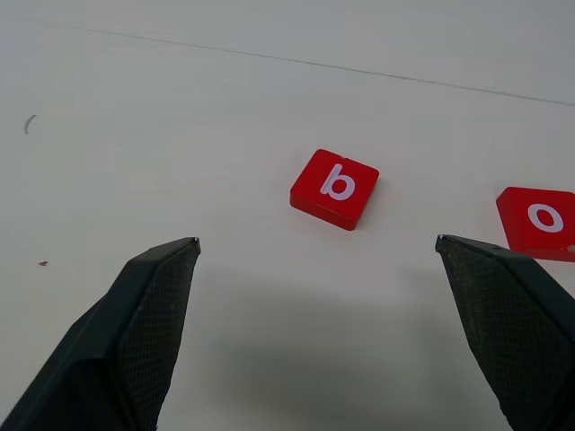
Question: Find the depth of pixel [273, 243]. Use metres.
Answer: 0.158 m, roughly.

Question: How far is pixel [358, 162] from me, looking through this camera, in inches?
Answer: 6.8 in.

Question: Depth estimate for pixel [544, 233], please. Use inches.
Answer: Its depth is about 6.1 in.

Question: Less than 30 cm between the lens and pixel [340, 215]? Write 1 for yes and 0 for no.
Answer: 1

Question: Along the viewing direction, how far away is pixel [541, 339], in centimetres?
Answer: About 6.3 cm.

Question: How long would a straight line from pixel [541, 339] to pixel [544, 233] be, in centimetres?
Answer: Somewhere around 11.6 cm.

